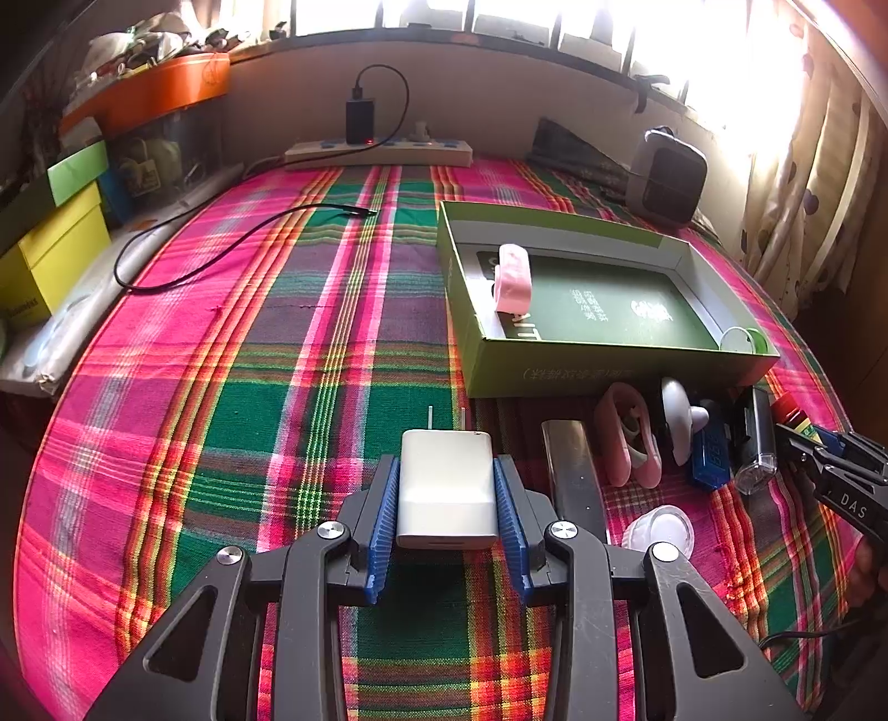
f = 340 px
Question: Suppose someone pokes the plaid cloth at (250, 389) so it slides left in the picture; does it go away from the centre or toward the centre of the frame?
A) toward the centre B) away from the centre
Answer: B

Question: If the plaid cloth at (250, 389) were pushed a little toward the right edge of the frame, would it get farther from the centre?
A) yes B) no
Answer: B

